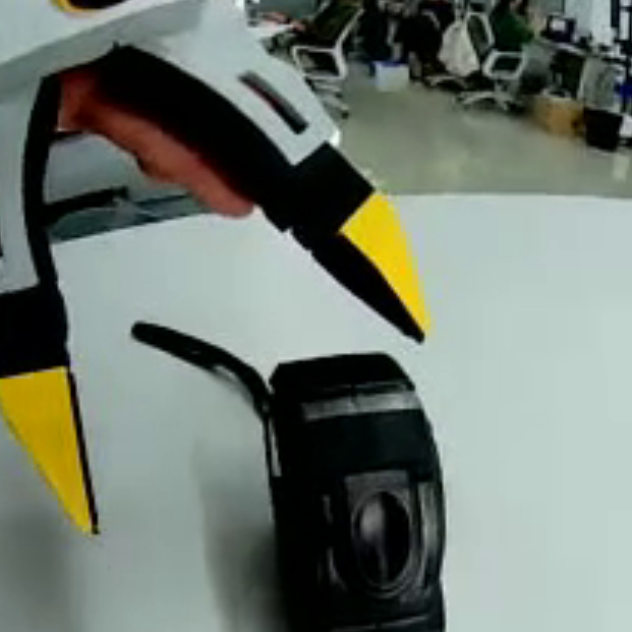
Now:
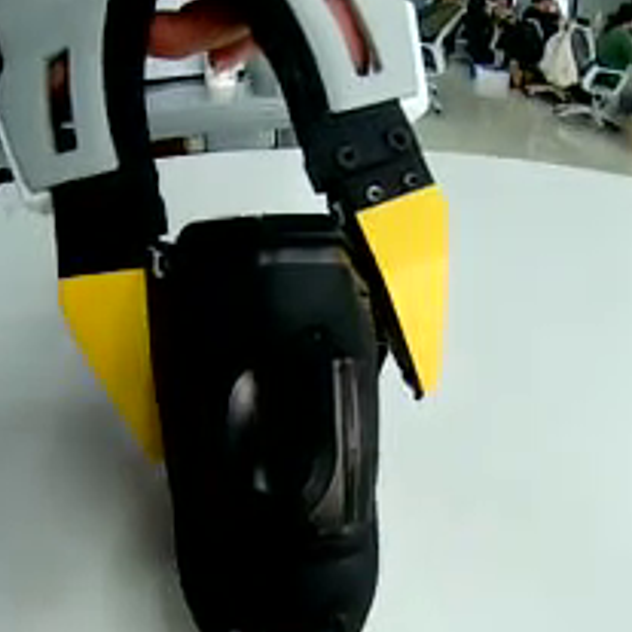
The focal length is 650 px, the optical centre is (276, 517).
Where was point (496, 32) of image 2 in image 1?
[391, 26]
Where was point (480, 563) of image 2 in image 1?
[498, 592]
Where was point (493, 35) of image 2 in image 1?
[389, 30]
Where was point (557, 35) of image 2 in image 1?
[454, 24]
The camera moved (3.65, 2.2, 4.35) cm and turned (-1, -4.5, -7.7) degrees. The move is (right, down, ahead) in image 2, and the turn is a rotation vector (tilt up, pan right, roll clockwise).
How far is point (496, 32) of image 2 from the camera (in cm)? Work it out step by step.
In image 1: (391, 26)
Lens distortion: too large to triangulate
Depth by eye ≈ 404.5 cm
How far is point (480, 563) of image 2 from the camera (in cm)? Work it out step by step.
In image 1: (498, 592)
Lens distortion: too large to triangulate
Depth by eye ≈ 17.4 cm
